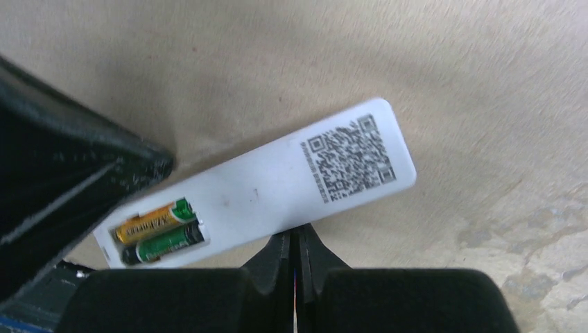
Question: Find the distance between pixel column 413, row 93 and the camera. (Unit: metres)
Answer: 0.122 metres, roughly.

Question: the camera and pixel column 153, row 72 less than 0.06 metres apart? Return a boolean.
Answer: False

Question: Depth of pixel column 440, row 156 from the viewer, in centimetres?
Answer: I'd say 13.2 centimetres.

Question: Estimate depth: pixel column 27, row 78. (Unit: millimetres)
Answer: Its depth is about 80 millimetres.

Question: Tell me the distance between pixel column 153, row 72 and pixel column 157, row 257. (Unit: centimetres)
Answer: Roughly 8.1 centimetres.

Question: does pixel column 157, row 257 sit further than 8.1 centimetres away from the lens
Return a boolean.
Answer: True

